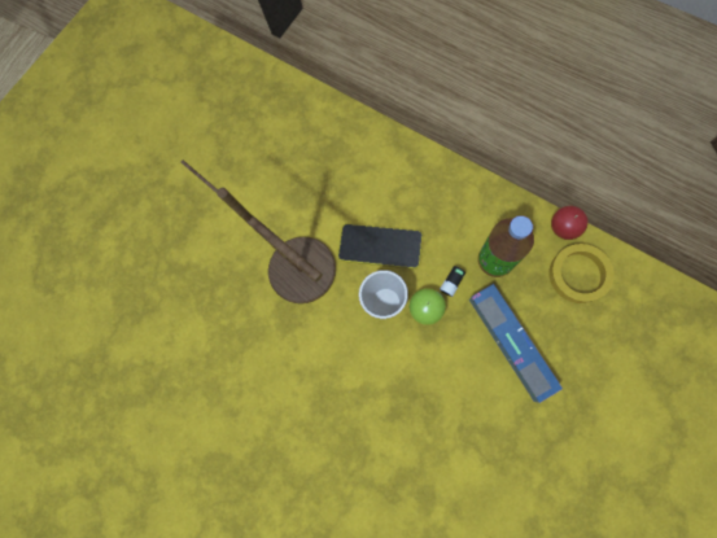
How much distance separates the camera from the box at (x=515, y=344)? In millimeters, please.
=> The box at (x=515, y=344) sits about 737 millimetres away.
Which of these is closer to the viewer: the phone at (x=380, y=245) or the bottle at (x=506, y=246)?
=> Looks like the bottle.
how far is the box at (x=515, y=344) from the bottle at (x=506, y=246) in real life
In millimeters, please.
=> That's roughly 179 millimetres.
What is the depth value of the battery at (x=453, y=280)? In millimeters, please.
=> I'd say 785 millimetres.
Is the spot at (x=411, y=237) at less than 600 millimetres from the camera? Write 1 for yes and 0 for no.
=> 0
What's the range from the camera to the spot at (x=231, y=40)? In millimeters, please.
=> It's roughly 985 millimetres from the lens.
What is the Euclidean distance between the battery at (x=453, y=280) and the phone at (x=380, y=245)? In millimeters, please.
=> My estimate is 149 millimetres.
